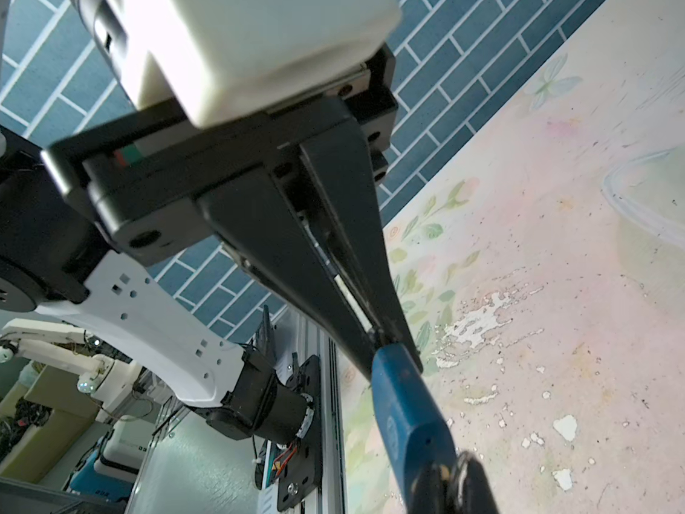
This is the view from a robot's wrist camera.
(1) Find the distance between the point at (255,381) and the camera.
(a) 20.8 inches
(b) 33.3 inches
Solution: (a)
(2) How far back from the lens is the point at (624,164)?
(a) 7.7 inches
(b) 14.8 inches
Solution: (b)
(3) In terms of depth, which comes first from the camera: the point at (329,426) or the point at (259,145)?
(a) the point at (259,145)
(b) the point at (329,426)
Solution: (a)
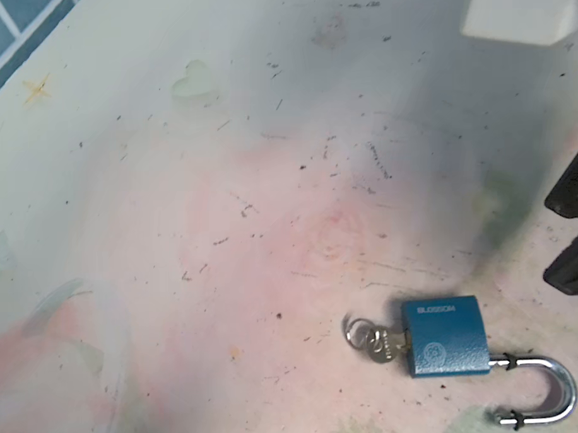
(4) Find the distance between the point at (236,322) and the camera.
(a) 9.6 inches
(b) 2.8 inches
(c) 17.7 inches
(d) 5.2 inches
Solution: (a)
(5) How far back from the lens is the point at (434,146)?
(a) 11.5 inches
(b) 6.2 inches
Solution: (a)
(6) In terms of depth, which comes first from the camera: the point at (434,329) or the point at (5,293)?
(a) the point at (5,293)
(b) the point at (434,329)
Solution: (b)
